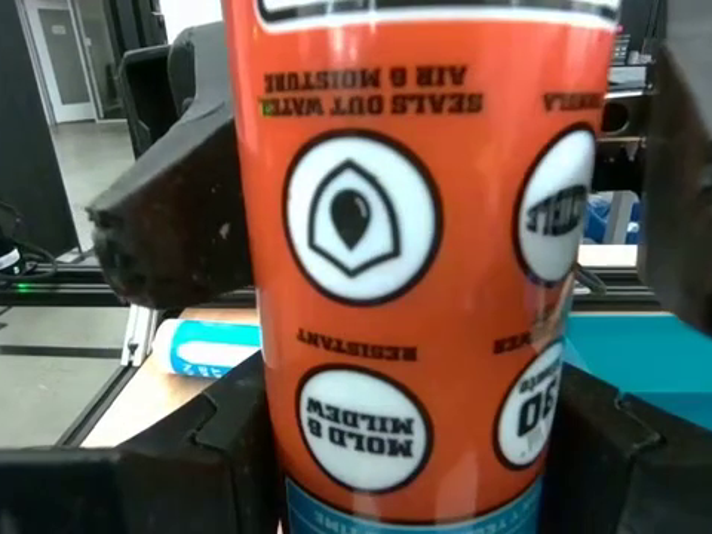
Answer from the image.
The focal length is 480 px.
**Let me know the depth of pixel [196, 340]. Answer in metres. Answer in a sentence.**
From where the picture was taken, pixel [196, 340] is about 0.394 metres away.

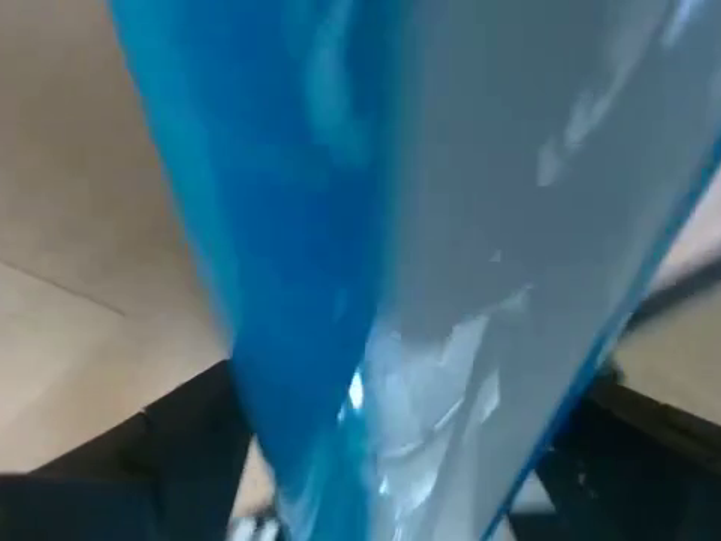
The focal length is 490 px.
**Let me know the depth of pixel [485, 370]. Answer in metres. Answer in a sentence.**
From where the picture was taken, pixel [485, 370] is about 0.095 metres away.

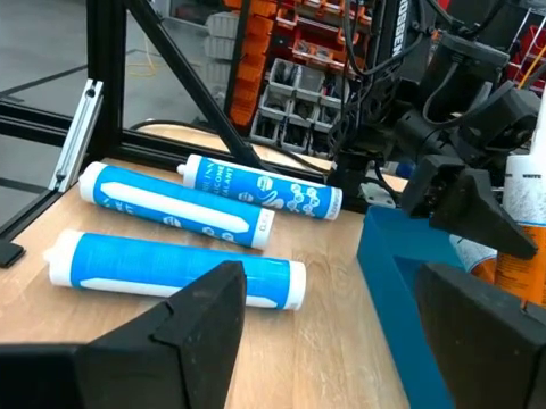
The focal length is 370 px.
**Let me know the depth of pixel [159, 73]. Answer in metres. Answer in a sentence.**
From where the picture was taken, pixel [159, 73] is about 3.529 metres away.

